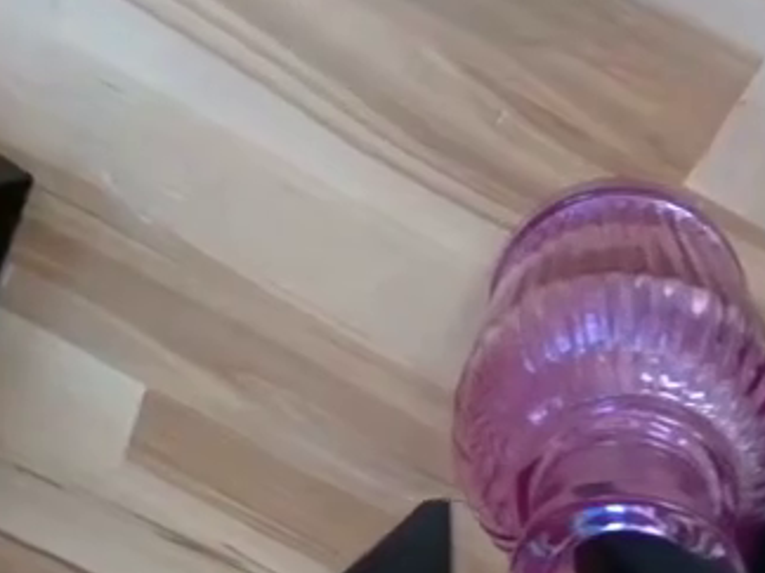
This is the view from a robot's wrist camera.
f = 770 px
Quick one: in the hand's frame, is the pink vase at (x=645, y=435) up or down from the tool line, and how far? Answer in cm. Answer in JSON. Use signs: + is down.
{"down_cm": -1.6}
Tell me whether the pink vase at (x=645, y=435) sits left of the fingers. Answer in JSON.
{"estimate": false}
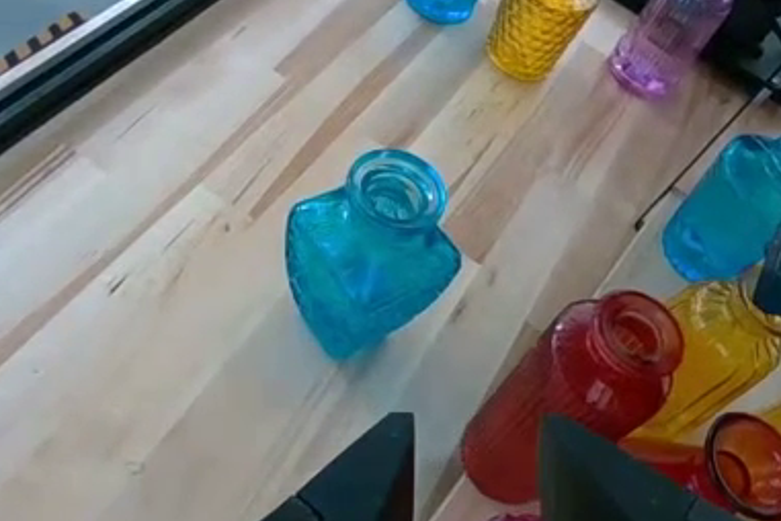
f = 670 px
Tell me whether the cyan vase sits left of the fingers. Answer in JSON.
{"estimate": true}
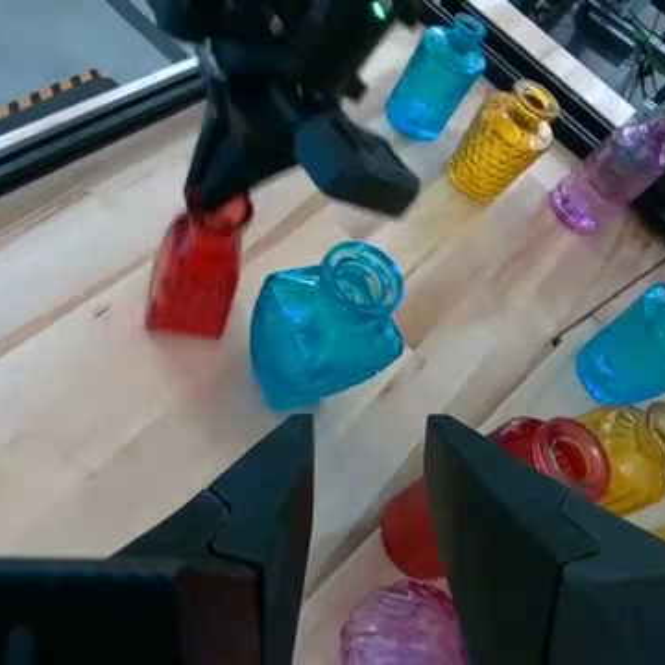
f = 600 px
Tell me whether the vase sits left of the fingers. Answer in JSON.
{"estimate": true}
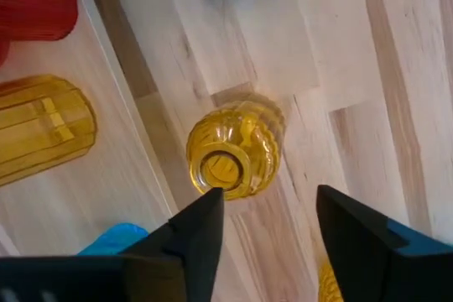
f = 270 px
Tell me whether the ribbed yellow vase sits left of the fingers. Answer in JSON.
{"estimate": true}
